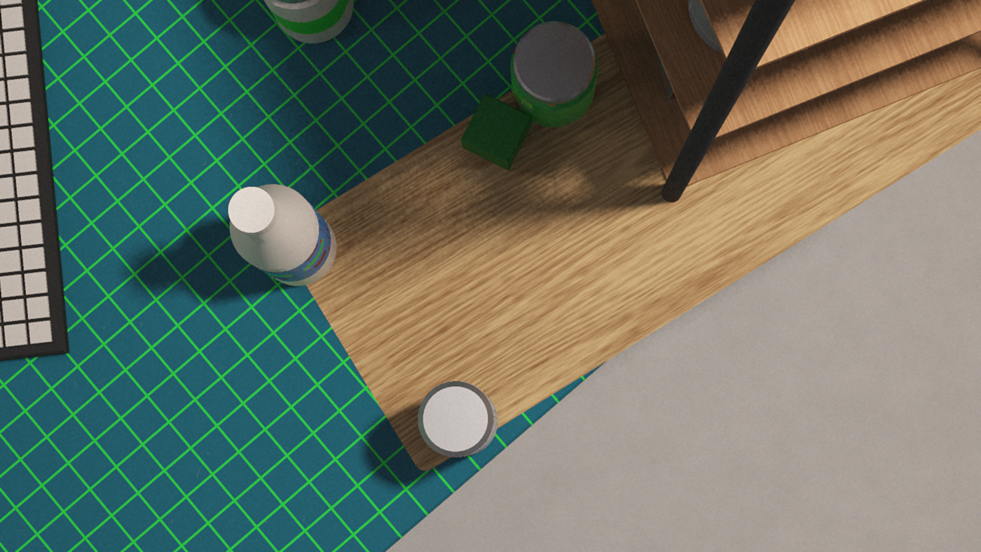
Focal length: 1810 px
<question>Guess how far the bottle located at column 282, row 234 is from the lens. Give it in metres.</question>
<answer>In camera coordinates, the bottle located at column 282, row 234 has a depth of 1.23 m.</answer>
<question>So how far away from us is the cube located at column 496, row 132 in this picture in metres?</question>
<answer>The estimated depth of the cube located at column 496, row 132 from the camera is 1.37 m.</answer>
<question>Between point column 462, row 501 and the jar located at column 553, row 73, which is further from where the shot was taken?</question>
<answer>Of the jar located at column 553, row 73 and point column 462, row 501, the one farther from the camera is point column 462, row 501.</answer>
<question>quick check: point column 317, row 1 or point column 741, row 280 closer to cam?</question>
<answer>When point column 317, row 1 and point column 741, row 280 are compared by distance to the camera, the closer is point column 317, row 1.</answer>
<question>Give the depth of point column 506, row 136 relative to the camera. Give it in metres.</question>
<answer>The scene depth at point column 506, row 136 is 1.37 m.</answer>
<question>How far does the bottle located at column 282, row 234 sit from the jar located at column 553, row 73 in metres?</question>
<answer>The segment joining the jar located at column 553, row 73 and the bottle located at column 282, row 234 has a length of 0.24 m.</answer>
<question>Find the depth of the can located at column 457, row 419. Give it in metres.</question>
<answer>In this image, the depth of the can located at column 457, row 419 is roughly 1.26 m.</answer>
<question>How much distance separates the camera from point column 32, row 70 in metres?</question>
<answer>From the lens, point column 32, row 70 is about 1.41 m away.</answer>
